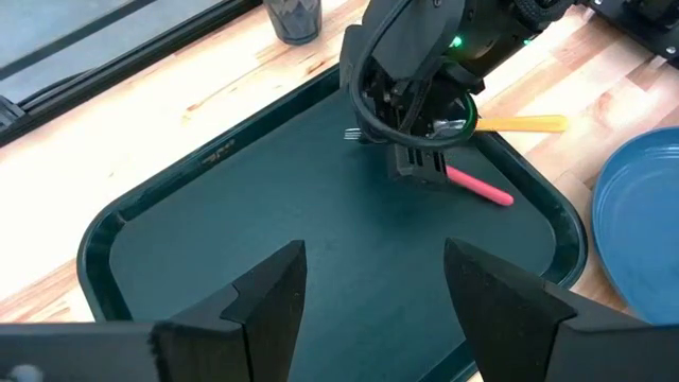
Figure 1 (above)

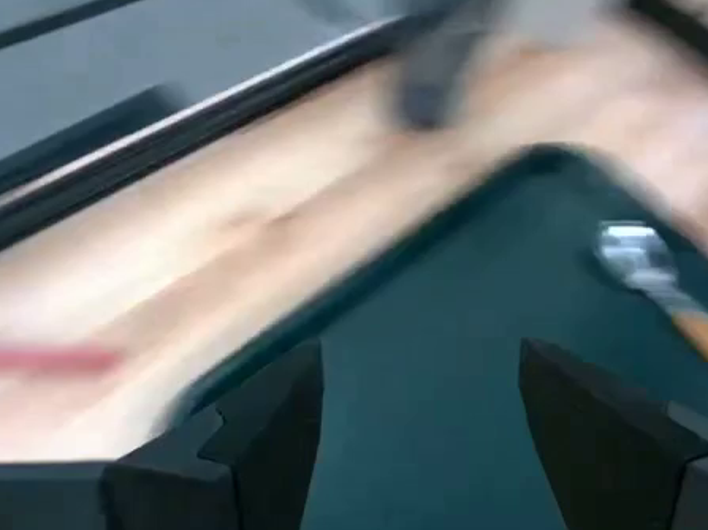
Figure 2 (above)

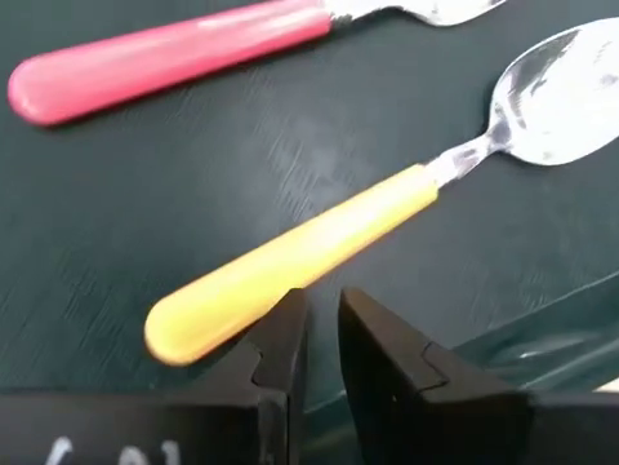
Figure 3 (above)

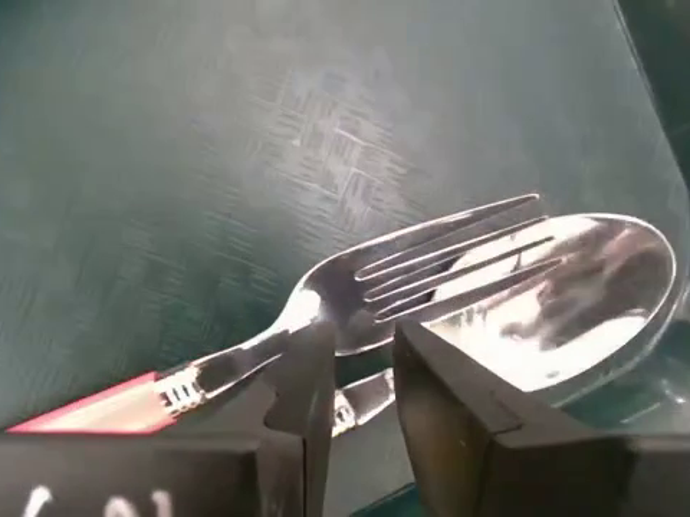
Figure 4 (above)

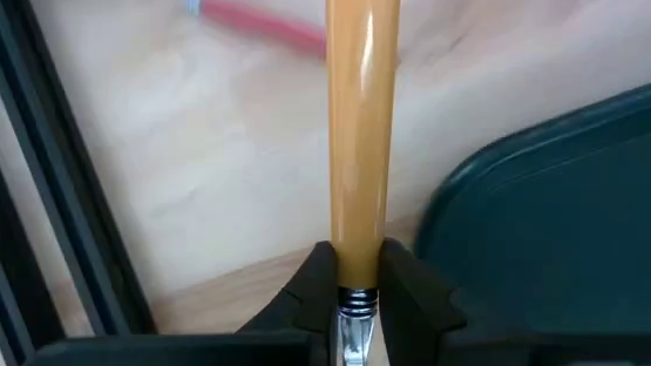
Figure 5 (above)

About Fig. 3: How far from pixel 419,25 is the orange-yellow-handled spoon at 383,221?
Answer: 3.0 inches
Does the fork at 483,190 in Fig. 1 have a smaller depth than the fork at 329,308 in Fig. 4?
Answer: no
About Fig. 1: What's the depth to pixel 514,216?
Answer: 14.7 inches
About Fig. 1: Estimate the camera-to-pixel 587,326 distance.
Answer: 2.2 inches
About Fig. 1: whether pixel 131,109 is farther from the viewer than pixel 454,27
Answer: yes
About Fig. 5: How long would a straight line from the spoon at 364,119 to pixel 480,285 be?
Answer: 5.3 inches
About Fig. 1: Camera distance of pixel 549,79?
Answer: 17.3 inches
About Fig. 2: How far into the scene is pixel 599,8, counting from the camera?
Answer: 20.9 inches
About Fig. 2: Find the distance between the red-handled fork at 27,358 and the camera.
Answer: 13.5 inches
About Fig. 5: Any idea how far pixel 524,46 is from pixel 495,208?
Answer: 3.1 inches
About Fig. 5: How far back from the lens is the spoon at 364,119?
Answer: 3.6 inches
